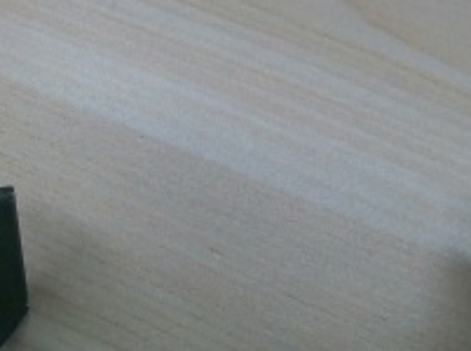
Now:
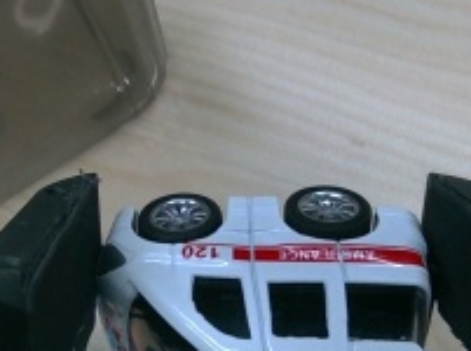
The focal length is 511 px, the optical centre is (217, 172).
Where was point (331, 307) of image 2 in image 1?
out of view
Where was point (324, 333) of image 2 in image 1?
out of view
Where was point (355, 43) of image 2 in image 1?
out of view
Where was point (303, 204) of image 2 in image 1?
out of view
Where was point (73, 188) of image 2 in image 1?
on the gripper
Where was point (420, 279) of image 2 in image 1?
out of view
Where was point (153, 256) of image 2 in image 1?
out of view
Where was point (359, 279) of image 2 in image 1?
out of view
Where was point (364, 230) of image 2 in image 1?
out of view
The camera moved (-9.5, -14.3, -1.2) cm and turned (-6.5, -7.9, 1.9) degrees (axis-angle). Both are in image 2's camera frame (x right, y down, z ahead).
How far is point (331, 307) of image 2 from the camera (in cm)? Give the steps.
Same point in image 1: out of view, so can't triangulate
Depth by eye ~ 7.8 cm
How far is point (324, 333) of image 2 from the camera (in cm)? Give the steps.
Same point in image 1: out of view, so can't triangulate
Depth by eye ~ 7.8 cm
